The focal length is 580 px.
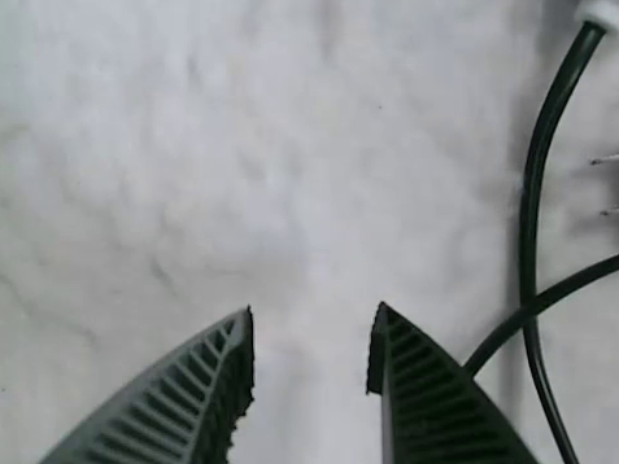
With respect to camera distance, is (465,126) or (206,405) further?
(465,126)

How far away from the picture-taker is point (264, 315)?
0.511 feet

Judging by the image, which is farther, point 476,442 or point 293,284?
point 293,284

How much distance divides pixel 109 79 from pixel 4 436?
10.2 cm

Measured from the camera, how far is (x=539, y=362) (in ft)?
0.49

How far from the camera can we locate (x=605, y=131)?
0.15 metres

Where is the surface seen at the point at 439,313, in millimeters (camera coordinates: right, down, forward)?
(34, 21, 154)

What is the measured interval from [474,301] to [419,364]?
2.11 inches

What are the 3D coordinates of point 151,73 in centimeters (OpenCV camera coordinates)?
(-4.2, -4.2, 15.2)

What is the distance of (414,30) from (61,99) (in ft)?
0.31

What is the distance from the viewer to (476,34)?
5.85 inches

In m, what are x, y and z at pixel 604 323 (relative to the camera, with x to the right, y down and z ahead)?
(0.075, 0.023, 0.153)

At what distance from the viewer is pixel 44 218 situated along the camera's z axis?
15.6 cm

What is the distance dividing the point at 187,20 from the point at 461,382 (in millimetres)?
111

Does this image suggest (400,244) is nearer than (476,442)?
No

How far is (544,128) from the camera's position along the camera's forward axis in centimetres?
14.4

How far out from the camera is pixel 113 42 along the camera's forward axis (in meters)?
0.15

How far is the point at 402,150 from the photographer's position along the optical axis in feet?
0.50

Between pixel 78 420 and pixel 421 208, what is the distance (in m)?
0.11

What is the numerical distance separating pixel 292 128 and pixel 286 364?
0.205 ft

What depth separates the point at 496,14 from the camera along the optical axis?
14.8 centimetres
